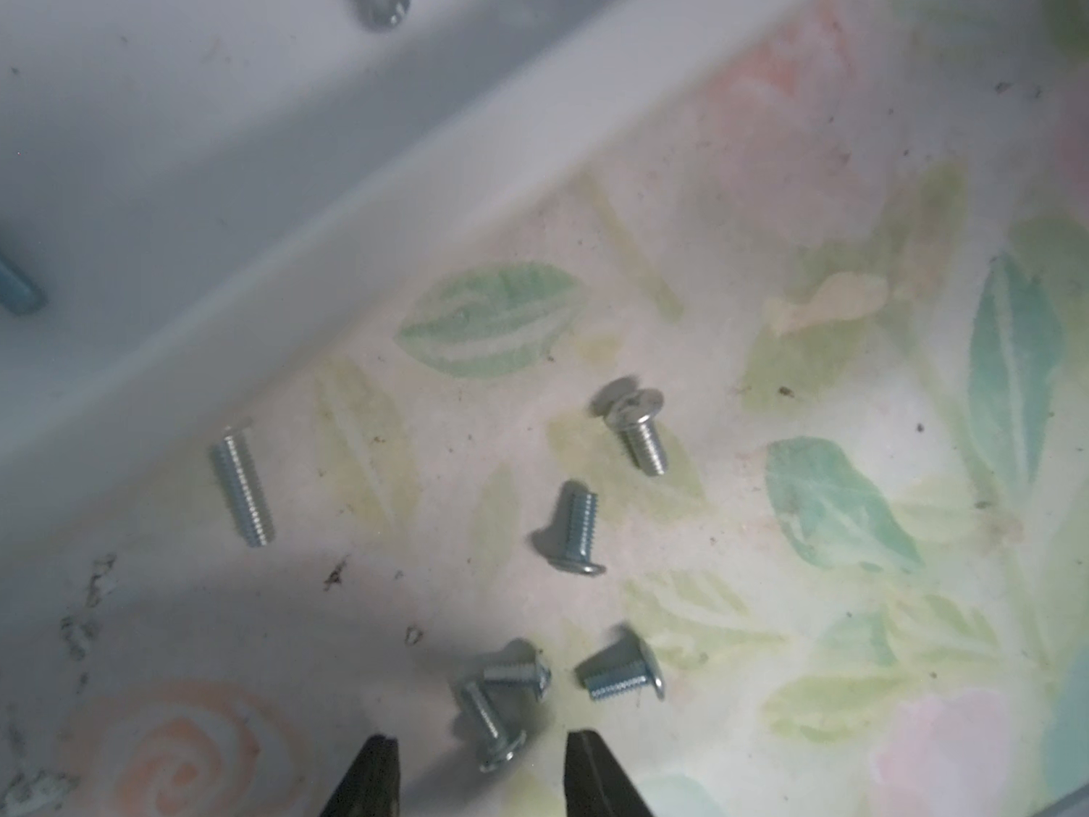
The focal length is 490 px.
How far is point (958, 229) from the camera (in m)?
0.108
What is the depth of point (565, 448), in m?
0.102
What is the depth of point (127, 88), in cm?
8.1
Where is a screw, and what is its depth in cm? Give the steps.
Location: (636, 407)
Edge pixels: (633, 391), (637, 464)
Span in pixels = √((637 − 633)² + (464 − 391)²) = 73 px
Physical span ≈ 1.5 cm
Distance from the camera = focal length × physical span / span in pixels = 490 × 1.5 / 73 = 10.1 cm
